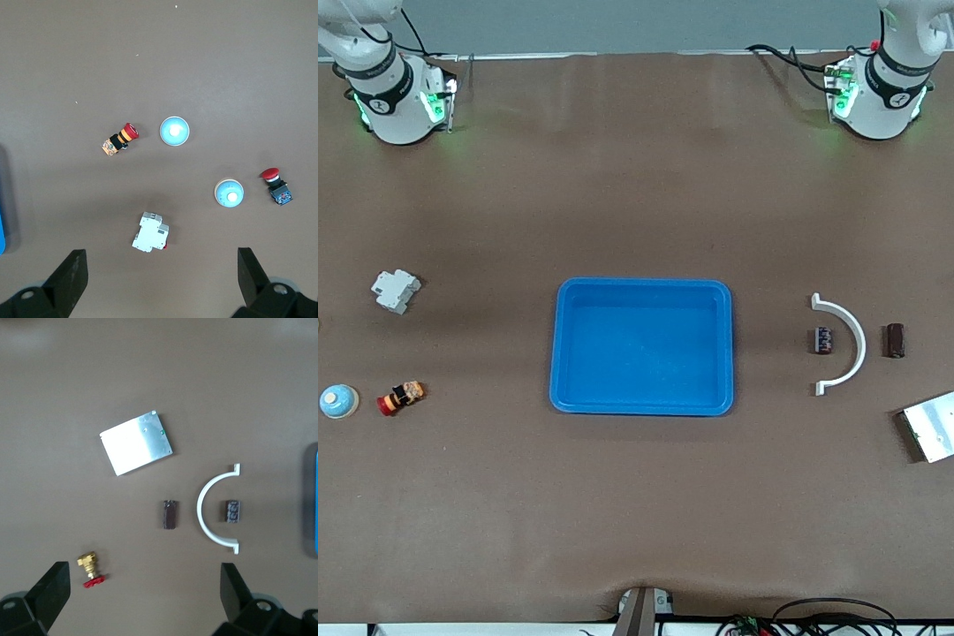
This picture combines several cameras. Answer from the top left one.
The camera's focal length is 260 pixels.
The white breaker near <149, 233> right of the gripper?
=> no
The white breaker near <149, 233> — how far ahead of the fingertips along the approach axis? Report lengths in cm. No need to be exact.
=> 38 centimetres
